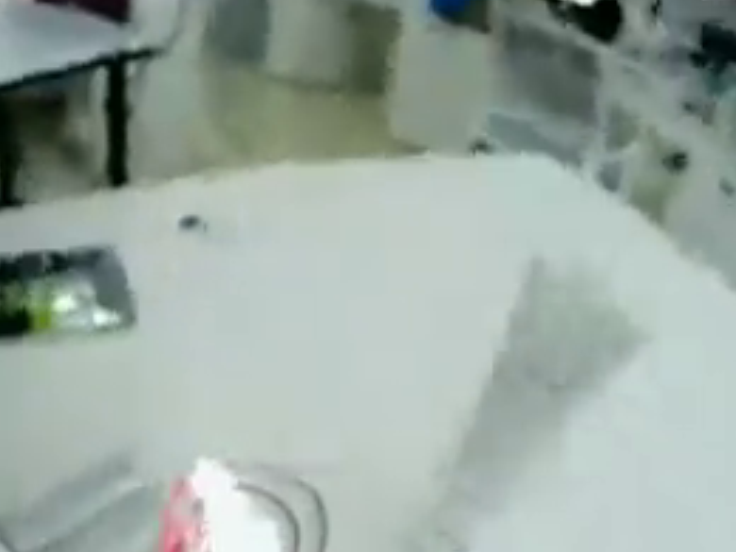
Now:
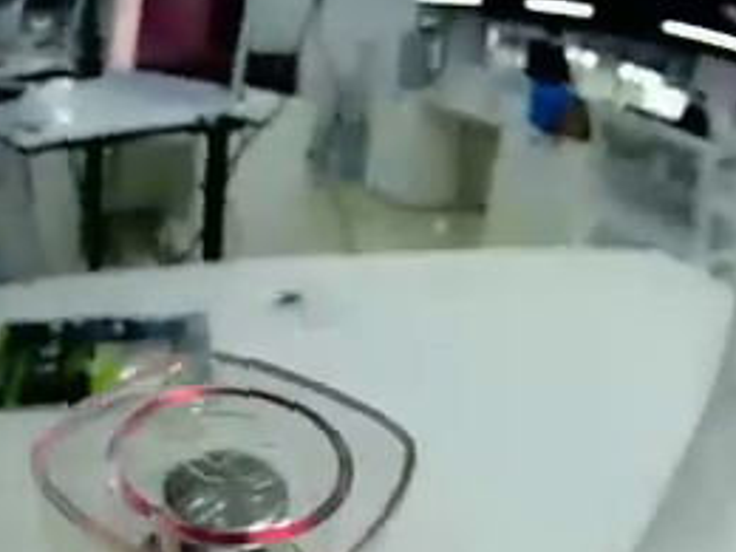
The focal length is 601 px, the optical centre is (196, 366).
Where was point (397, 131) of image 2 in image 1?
[296, 15]
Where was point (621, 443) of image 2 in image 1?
[479, 342]
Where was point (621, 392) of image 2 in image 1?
[485, 295]
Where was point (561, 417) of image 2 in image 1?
[426, 320]
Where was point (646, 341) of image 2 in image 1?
[517, 245]
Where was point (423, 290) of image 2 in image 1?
[309, 203]
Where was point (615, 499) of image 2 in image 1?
[469, 392]
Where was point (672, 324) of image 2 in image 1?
[546, 227]
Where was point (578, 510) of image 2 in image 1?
[435, 402]
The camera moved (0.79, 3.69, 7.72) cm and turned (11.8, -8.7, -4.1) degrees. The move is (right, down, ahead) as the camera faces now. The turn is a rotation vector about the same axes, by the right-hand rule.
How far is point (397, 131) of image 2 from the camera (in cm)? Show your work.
Match in image 1: (296, 15)
Lens distortion: too large to triangulate
Depth: about 323.8 cm
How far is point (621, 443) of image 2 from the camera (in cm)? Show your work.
Match in image 1: (479, 342)
Lens distortion: too large to triangulate
Depth: about 33.7 cm
